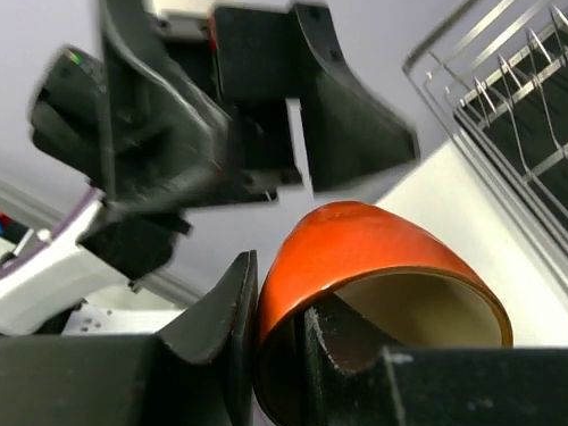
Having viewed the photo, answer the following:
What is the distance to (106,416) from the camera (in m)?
0.032

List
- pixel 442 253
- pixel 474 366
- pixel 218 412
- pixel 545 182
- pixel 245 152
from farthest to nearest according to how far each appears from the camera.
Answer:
pixel 545 182 → pixel 245 152 → pixel 442 253 → pixel 218 412 → pixel 474 366

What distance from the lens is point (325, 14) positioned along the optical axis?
21.4cm

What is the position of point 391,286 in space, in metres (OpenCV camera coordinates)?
(0.035, 0.024, 0.147)

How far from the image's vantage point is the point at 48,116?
262 mm

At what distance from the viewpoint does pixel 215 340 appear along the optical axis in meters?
0.078

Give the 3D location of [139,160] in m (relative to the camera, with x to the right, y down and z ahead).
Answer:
(-0.058, -0.021, 0.178)

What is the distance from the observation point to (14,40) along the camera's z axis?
0.540m

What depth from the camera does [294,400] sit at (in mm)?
129

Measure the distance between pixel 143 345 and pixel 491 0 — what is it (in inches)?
22.45

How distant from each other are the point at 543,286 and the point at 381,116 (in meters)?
0.324

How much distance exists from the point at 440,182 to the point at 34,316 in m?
0.481

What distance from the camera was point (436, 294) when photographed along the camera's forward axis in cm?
14.0

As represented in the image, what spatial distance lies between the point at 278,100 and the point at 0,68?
0.518m

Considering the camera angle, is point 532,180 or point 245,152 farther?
point 532,180

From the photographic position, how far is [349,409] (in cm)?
5.2

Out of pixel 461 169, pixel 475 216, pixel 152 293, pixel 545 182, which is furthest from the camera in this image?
pixel 152 293

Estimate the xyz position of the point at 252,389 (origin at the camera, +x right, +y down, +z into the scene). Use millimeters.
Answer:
(-8, 46, 118)

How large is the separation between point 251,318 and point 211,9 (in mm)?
156

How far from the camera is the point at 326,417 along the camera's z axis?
0.056 metres

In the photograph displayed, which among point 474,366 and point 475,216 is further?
point 475,216

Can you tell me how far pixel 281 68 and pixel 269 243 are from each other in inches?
23.23

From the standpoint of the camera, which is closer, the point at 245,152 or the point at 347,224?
the point at 347,224
